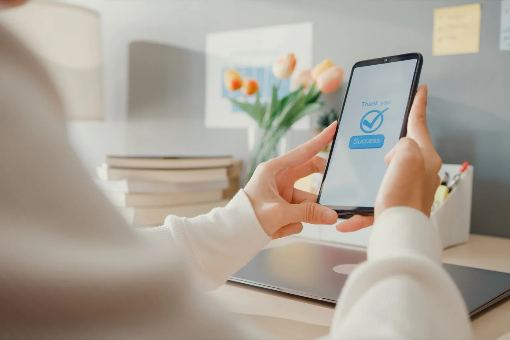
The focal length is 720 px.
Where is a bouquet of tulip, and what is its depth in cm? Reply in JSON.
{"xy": [284, 105], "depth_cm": 104.9}
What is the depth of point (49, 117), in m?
0.44
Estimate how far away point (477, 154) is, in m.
0.94
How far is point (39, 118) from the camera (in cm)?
43.9
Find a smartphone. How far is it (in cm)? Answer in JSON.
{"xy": [367, 131], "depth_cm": 73.0}
